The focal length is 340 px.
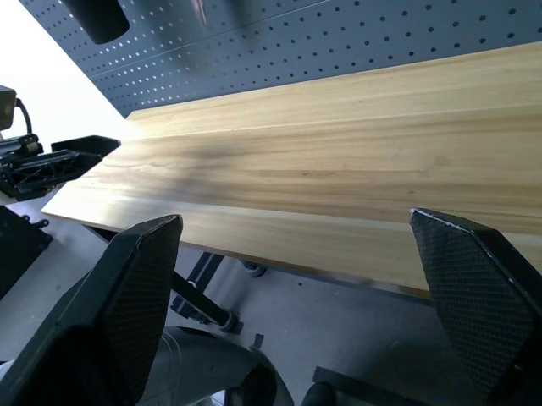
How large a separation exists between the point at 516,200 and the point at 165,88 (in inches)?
24.15

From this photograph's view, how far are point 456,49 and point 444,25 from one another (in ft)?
0.11

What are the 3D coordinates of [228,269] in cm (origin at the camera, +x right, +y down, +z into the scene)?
(-14.3, 24.4, 119.1)

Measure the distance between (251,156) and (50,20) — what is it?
536mm

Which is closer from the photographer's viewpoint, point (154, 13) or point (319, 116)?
point (319, 116)

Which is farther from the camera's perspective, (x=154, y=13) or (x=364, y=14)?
(x=154, y=13)

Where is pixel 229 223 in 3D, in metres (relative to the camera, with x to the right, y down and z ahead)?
(-0.041, 0.024, 0.361)

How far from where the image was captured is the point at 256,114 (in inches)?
19.09

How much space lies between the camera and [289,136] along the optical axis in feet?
1.37

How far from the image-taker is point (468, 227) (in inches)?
3.00

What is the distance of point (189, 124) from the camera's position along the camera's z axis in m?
0.56

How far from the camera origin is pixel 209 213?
38.6cm

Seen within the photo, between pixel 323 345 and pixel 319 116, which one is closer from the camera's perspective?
pixel 319 116

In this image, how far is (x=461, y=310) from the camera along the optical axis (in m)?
0.08

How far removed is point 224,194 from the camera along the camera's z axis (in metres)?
0.40

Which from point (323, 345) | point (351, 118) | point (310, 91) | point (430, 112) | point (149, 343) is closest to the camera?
point (149, 343)

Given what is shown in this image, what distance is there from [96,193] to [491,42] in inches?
23.30

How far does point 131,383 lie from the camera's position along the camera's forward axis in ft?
0.22

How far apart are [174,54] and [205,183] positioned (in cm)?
28.4

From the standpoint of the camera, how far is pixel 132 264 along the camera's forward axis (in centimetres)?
6.9

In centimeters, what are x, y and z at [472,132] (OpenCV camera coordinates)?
(18.3, -6.2, 29.7)

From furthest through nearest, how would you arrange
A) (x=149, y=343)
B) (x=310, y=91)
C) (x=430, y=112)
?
(x=310, y=91), (x=430, y=112), (x=149, y=343)

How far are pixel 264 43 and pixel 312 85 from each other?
9.6cm
